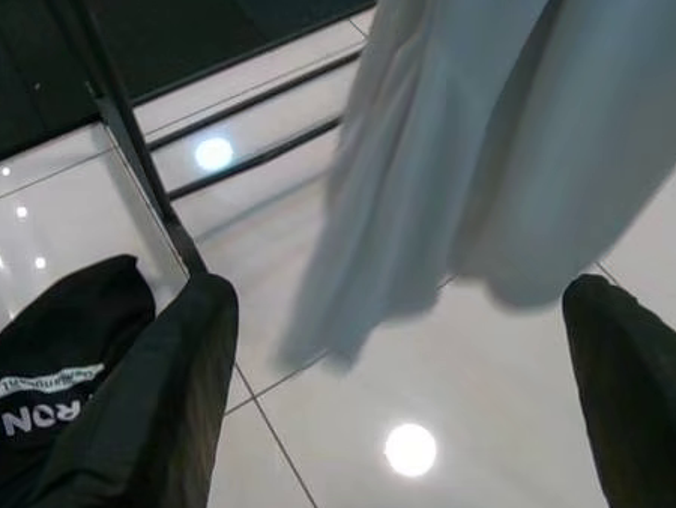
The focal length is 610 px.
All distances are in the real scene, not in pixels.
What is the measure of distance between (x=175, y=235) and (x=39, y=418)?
285mm

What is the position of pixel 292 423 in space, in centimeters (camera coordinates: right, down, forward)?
(-6.1, 22.7, 82.7)

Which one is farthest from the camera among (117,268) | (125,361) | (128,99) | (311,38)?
(311,38)

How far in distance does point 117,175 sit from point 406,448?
64.6 cm

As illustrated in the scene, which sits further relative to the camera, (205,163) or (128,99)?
(205,163)

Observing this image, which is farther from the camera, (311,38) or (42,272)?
(311,38)

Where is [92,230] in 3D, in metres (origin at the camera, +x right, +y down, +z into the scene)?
(-0.392, -0.038, 0.973)

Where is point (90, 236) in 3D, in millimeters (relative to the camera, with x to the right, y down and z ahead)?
(-392, -28, 966)

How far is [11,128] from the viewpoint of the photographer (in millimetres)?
1067

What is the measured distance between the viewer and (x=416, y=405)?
2.745ft

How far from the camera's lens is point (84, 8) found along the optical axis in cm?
60.0

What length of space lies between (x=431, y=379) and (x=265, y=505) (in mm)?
275

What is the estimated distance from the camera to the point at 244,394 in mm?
844

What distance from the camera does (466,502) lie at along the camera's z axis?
0.78 metres

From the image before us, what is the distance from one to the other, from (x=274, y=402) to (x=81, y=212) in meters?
0.45

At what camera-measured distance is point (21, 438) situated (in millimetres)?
773

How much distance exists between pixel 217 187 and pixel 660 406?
0.99 metres

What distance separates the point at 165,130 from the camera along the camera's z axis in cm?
105.2

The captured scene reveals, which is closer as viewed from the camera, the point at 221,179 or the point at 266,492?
the point at 266,492

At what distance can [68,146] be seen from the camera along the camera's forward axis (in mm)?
1062

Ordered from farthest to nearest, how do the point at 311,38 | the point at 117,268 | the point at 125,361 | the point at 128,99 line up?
the point at 311,38
the point at 117,268
the point at 128,99
the point at 125,361

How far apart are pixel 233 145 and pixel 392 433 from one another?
552mm

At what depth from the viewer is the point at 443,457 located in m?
0.80
